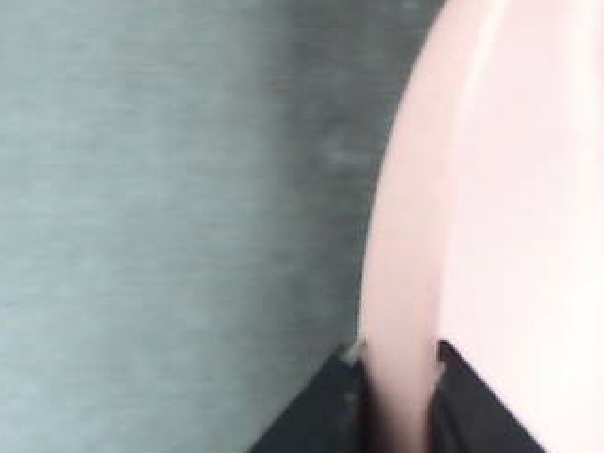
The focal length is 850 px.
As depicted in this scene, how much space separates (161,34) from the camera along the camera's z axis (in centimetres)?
28.1

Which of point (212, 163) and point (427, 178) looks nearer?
point (427, 178)

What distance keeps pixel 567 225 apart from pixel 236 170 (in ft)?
0.413

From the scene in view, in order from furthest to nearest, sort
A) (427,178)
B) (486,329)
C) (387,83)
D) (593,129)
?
(387,83), (593,129), (486,329), (427,178)

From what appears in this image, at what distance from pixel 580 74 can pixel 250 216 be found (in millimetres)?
128

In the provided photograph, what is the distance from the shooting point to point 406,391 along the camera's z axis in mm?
108

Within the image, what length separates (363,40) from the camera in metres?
0.279

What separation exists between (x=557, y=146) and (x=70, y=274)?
16.7cm

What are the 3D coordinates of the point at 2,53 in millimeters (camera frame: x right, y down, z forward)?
(-94, -55, 282)

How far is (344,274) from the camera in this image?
0.916 feet

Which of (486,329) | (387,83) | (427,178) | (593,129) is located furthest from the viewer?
(387,83)

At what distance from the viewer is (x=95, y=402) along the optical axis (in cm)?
28.1

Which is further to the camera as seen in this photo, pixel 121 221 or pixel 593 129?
pixel 121 221

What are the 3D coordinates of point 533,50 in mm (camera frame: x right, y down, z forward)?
(45, -35, 163)

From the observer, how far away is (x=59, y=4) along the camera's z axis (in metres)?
0.282

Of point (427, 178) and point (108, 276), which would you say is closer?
point (427, 178)

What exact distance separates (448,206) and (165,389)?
19.0cm

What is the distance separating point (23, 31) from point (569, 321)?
194 millimetres

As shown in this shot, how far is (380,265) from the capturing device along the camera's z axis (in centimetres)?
11.6

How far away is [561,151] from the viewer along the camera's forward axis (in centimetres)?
17.9

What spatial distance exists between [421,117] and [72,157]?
0.612 ft

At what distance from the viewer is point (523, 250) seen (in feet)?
0.546

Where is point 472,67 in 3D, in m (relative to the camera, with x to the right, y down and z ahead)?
(0.023, -0.022, 0.114)
